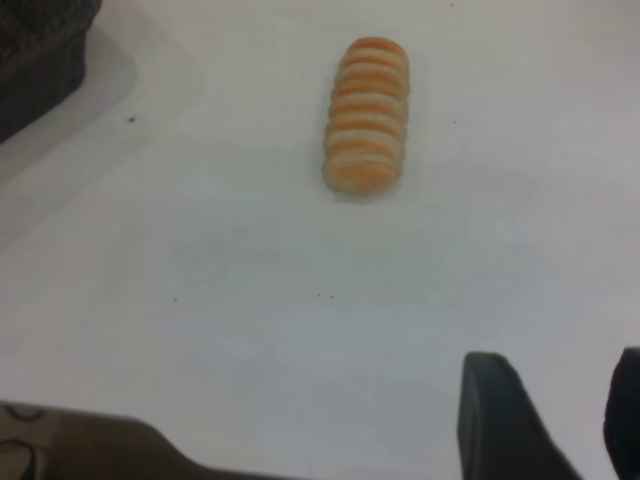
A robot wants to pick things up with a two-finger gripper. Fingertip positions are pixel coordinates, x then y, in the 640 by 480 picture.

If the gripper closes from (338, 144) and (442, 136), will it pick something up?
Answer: No

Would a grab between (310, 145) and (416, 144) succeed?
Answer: Yes

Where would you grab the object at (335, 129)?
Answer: [[314, 118], [418, 129]]

